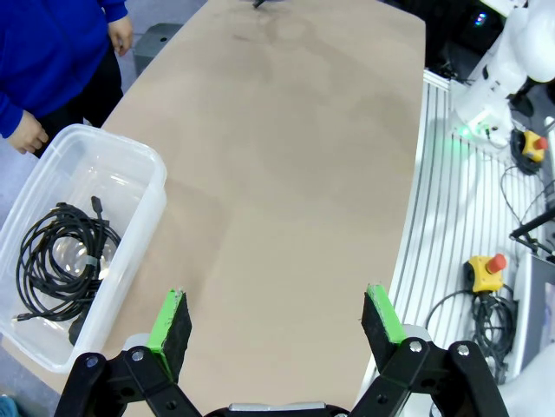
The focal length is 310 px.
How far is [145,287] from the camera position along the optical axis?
17.49 inches

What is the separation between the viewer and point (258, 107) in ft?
1.902

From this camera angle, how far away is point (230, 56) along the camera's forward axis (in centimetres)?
62.8

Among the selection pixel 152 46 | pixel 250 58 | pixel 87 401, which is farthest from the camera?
pixel 152 46

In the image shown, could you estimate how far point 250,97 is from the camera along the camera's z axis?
0.587 metres

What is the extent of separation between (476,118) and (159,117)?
2.722 ft

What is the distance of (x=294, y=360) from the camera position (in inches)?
16.79

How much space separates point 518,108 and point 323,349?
271.0cm

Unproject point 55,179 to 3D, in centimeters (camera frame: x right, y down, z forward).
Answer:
(-35.8, -5.7, 42.0)

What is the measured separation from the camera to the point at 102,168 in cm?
48.5

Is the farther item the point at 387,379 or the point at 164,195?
the point at 164,195

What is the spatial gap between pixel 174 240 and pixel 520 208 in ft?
3.017

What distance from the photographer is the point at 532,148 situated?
0.748 metres

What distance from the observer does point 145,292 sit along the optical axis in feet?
1.451

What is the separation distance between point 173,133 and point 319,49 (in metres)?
0.387

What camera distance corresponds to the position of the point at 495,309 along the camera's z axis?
0.616 meters

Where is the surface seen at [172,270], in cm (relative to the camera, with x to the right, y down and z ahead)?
(-16.0, 8.5, 45.8)

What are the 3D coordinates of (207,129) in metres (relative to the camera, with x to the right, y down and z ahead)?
(-0.127, -0.156, 0.553)

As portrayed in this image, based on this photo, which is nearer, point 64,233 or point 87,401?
point 87,401

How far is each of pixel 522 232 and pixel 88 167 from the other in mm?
945

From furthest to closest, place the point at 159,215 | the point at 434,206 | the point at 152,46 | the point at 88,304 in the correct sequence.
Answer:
1. the point at 152,46
2. the point at 434,206
3. the point at 159,215
4. the point at 88,304

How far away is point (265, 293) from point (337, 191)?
209 millimetres

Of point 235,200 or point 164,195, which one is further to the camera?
point 235,200
